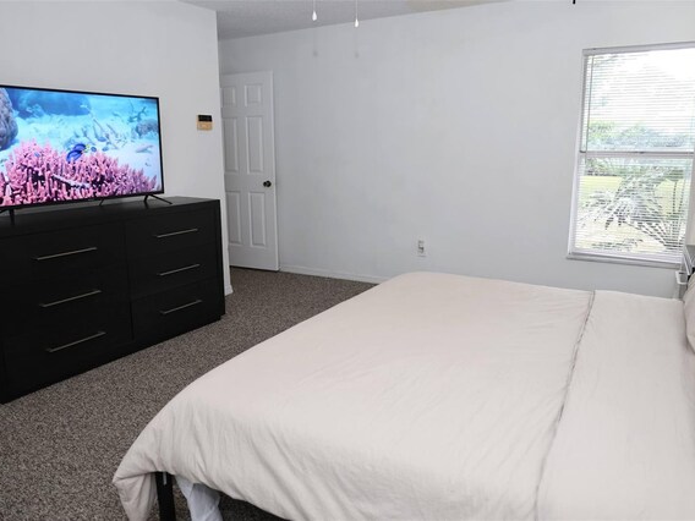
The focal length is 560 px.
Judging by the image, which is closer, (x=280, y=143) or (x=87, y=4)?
(x=87, y=4)

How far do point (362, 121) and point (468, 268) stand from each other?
1620 millimetres

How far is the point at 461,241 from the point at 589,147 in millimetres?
1232

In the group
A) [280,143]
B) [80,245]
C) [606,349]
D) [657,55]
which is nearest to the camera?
[606,349]

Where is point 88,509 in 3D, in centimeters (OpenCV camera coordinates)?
(-95, 91, 204)

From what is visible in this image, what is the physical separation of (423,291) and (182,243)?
73.1 inches

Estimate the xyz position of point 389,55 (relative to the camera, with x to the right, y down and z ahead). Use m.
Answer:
(0.36, -1.76, 4.78)

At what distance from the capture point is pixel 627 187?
4142 mm

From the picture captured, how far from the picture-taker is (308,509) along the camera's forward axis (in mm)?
1455

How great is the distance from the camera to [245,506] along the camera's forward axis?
2.03m

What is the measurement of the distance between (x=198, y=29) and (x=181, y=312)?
2.21 meters

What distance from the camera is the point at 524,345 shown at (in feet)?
6.53

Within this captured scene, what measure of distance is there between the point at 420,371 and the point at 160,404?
165cm

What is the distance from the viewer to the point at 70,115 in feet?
10.6

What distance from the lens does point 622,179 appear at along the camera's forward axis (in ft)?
13.6

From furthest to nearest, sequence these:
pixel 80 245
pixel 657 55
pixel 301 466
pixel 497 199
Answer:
1. pixel 497 199
2. pixel 657 55
3. pixel 80 245
4. pixel 301 466

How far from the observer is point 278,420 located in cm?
153

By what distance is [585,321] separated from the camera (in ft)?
7.39

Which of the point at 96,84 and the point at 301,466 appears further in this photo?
the point at 96,84

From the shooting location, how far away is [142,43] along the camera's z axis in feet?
12.9

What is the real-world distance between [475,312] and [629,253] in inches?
96.2

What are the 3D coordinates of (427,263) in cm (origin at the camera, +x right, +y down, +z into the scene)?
(72, 3, 497)
